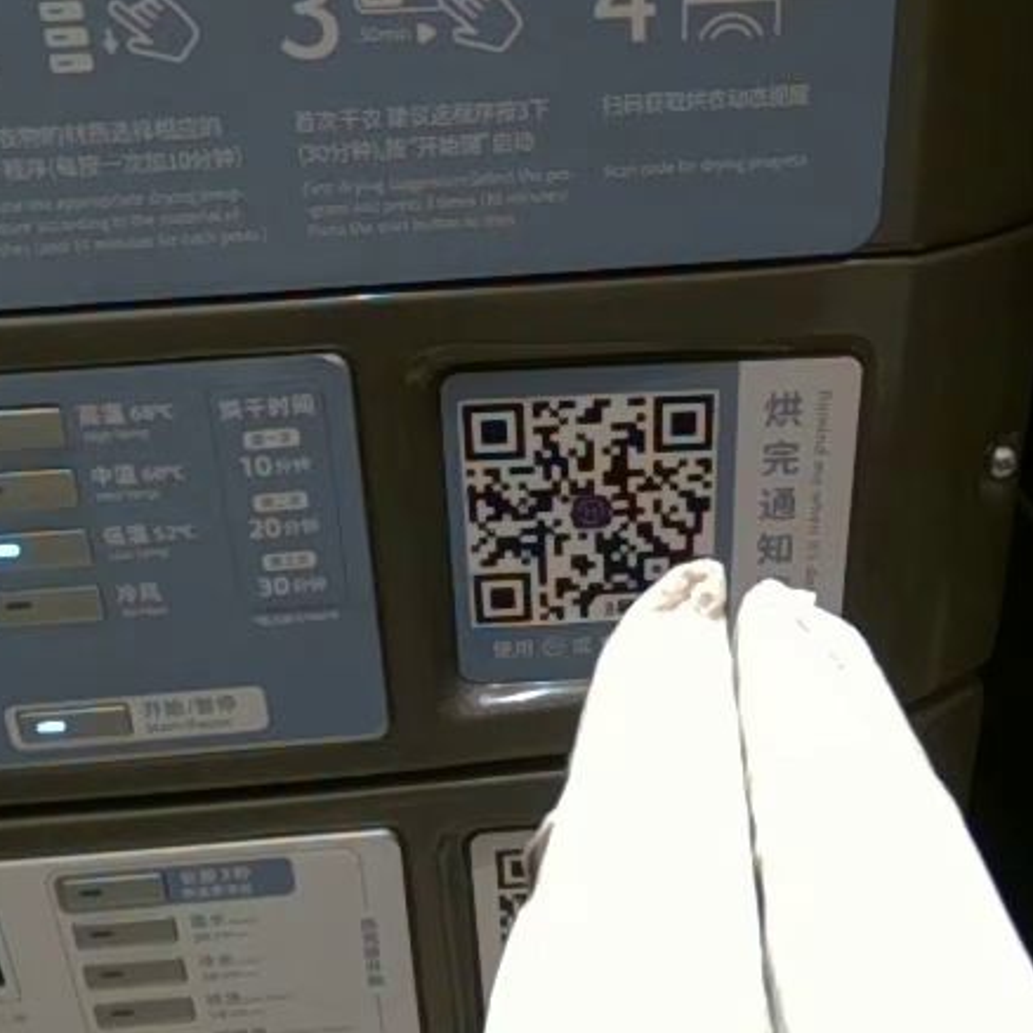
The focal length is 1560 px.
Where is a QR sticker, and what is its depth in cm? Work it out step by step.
Location: (593, 494)
Endpoints: (466, 514), (716, 504)
Apparent size = √((716 - 466)² + (514 - 504)²) = 250 px
True size ≈ 6.2 cm
Distance from the camera = focal length · true size / apparent size = 1560 · 6.2 / 250 = 38.7 cm
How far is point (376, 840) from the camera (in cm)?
42.6
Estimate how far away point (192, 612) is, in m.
0.380
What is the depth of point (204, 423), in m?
0.353
